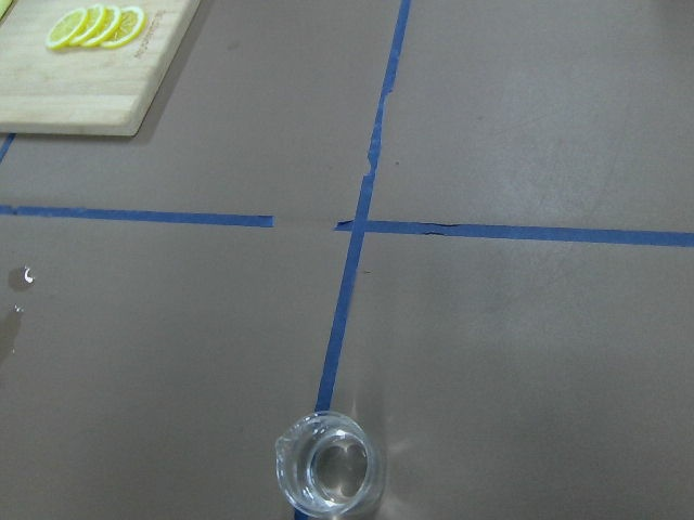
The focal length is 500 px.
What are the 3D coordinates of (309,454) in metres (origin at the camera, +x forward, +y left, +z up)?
(0.306, 0.024, -0.120)

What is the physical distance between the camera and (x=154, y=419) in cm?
34.8

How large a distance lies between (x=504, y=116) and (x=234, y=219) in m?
0.23

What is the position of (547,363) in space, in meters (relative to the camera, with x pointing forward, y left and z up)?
(0.306, -0.121, -0.064)

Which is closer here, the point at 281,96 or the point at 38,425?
the point at 38,425

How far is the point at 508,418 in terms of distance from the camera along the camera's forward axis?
0.30 meters

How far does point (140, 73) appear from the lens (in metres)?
0.49

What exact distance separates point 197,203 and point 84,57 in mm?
244

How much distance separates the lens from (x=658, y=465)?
27.1 centimetres

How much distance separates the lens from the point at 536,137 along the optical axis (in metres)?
0.38

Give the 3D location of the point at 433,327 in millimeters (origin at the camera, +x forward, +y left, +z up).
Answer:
(332, -56, -46)

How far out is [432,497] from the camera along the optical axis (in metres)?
0.29

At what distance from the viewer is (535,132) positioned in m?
0.38

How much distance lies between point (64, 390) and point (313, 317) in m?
0.20

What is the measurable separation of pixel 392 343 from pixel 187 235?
0.642 feet

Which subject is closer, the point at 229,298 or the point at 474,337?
the point at 474,337

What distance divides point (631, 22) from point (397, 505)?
0.41 meters

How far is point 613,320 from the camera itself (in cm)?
30.9

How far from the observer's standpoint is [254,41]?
50.3 centimetres

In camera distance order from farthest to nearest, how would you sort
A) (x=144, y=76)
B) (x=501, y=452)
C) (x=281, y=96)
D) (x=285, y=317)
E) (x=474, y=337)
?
(x=144, y=76), (x=281, y=96), (x=285, y=317), (x=474, y=337), (x=501, y=452)

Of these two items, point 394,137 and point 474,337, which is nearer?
point 474,337

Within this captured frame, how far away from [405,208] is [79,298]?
10.75 inches

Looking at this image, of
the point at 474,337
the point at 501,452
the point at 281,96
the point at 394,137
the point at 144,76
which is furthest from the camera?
the point at 144,76
